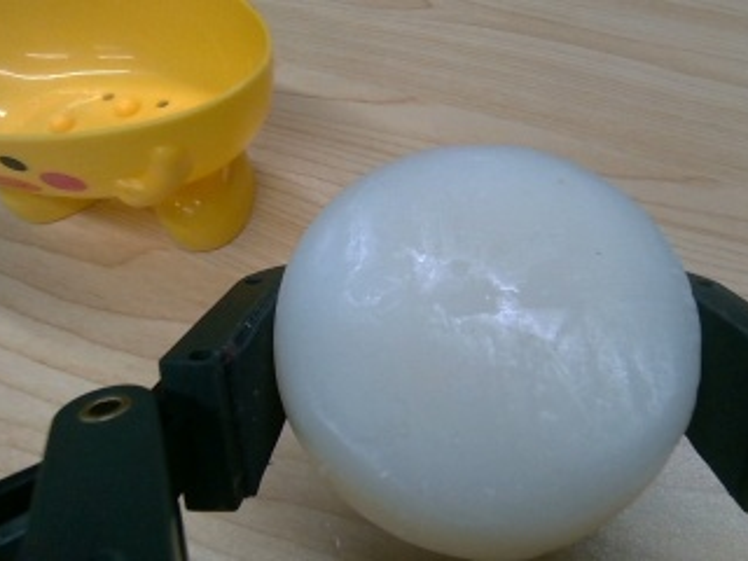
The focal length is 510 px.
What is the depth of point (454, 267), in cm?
7.4
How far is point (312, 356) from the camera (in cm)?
7.3
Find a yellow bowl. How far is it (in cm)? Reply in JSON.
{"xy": [104, 94], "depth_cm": 17.0}
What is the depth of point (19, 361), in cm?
14.8
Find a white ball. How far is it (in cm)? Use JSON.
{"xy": [487, 321], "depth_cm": 7.1}
